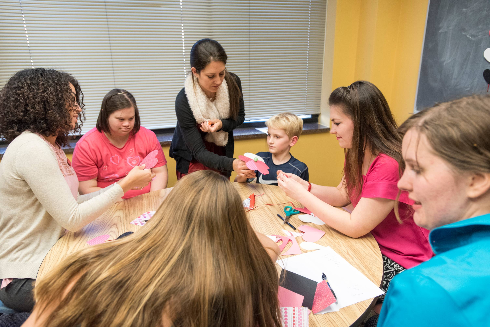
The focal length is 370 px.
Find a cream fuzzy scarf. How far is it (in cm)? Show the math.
Pixel: (208, 107)
Endpoints: (192, 74), (226, 143)
Apparent span = sqrt((226 - 192)**2 + (143 - 74)**2) = 77 px
True span ~ 40.7 cm
Distance = focal length * true span / apparent span = 370 * 40.7 / 77 = 195.6 cm
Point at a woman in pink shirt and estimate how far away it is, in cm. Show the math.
Pixel: (365, 180)
Endpoints: (342, 86), (379, 310)
Apparent span = sqrt((379 - 342)**2 + (310 - 86)**2) = 227 px
True span ~ 79.6 cm
Distance = focal length * true span / apparent span = 370 * 79.6 / 227 = 129.7 cm
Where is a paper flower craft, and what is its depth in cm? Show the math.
Pixel: (255, 163)
Endpoints: (238, 155), (268, 171)
Apparent span = sqrt((268 - 238)**2 + (171 - 155)**2) = 34 px
True span ~ 15.5 cm
Distance = focal length * true span / apparent span = 370 * 15.5 / 34 = 168.7 cm
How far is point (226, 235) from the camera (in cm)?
80.0
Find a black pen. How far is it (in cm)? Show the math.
Pixel: (329, 286)
Endpoints: (322, 272), (337, 302)
Apparent span = sqrt((337 - 322)**2 + (302 - 272)**2) = 34 px
True span ~ 9.8 cm
Distance = focal length * true span / apparent span = 370 * 9.8 / 34 = 106.6 cm
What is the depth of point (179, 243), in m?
0.78
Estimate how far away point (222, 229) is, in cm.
79.7
